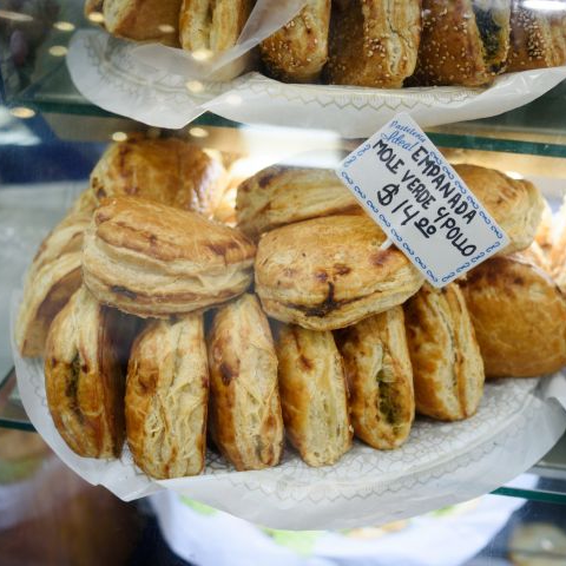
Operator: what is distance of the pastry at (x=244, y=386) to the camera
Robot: 73.5 centimeters
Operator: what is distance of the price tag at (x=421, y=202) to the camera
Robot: 71.9 centimeters
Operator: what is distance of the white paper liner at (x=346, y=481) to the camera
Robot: 76.0 centimeters
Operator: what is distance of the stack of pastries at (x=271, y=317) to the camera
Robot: 75.8 centimeters
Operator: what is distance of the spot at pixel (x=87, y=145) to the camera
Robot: 89.3 centimeters
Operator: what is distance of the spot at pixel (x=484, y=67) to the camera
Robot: 73.2 centimeters
